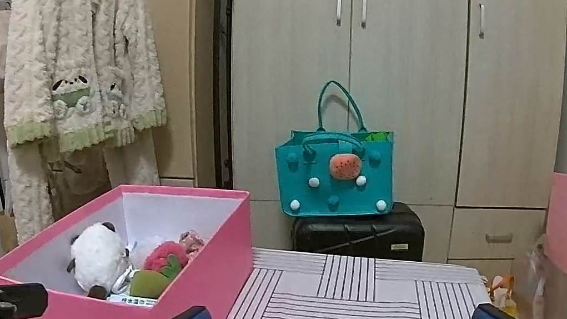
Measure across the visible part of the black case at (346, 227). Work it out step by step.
True span ≈ 35.6 cm
Edges: (290, 225), (424, 232)
Apparent span = √((424 − 290)² + (232 − 225)²) = 134 px
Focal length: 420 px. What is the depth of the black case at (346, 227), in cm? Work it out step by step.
Distance from the camera = focal length × true span ÷ apparent span = 420 × 35.6 ÷ 134 = 111.6 cm
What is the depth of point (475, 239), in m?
1.327
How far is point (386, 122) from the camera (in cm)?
119.4
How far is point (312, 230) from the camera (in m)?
1.068
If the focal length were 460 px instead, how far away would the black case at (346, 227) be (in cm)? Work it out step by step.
Distance from the camera = focal length × true span ÷ apparent span = 460 × 35.6 ÷ 134 = 122.2 cm
